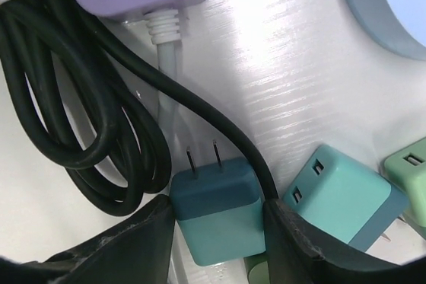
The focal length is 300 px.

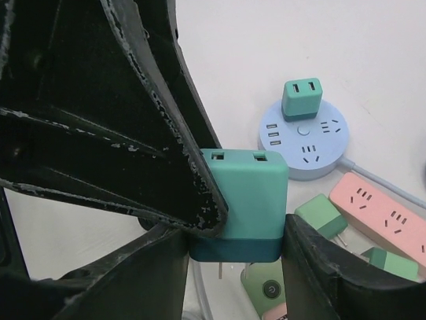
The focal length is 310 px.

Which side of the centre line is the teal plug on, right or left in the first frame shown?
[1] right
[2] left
[1]

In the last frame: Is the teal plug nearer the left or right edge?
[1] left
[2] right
[2]

